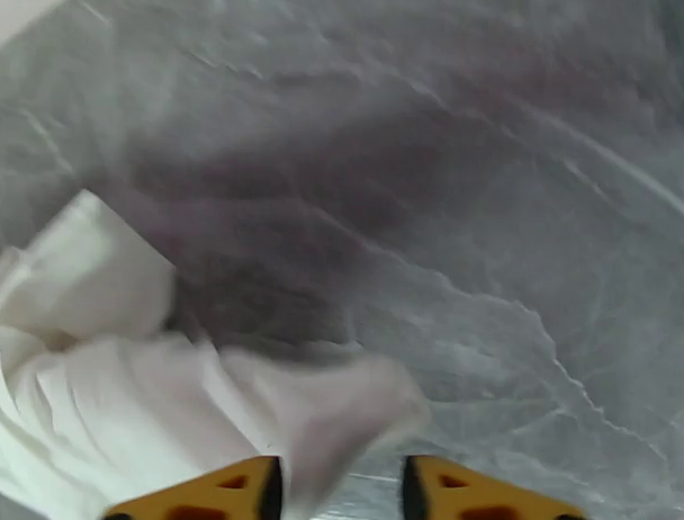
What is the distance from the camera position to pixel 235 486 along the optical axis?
7.7 cm

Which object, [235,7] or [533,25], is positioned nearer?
[533,25]

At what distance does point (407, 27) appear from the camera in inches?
9.59

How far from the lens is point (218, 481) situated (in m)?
0.077

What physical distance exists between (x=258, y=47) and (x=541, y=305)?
226 mm

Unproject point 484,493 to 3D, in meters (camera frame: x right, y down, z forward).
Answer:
(0.024, 0.041, 0.072)

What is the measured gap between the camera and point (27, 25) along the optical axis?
404mm

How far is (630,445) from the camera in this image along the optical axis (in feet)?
0.640

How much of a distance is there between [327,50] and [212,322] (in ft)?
0.584

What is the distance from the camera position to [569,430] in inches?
8.18

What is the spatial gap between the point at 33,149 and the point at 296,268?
0.310m

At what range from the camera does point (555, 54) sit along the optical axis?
21.4cm

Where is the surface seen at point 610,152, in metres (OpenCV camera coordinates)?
(0.134, -0.052, 0.204)

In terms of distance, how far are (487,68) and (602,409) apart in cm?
18.6

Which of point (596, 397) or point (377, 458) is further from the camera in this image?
point (377, 458)

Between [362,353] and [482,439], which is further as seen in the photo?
[362,353]

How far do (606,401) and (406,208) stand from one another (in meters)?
0.145

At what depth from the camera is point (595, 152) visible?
20.7cm

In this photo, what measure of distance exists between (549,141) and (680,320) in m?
0.115

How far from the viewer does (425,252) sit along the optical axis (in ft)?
0.781

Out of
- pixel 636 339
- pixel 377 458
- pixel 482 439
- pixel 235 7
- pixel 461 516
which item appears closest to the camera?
pixel 461 516

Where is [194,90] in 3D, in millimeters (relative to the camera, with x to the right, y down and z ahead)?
(-100, -113, 295)

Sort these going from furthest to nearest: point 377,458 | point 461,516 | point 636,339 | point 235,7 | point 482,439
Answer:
point 235,7
point 377,458
point 482,439
point 636,339
point 461,516
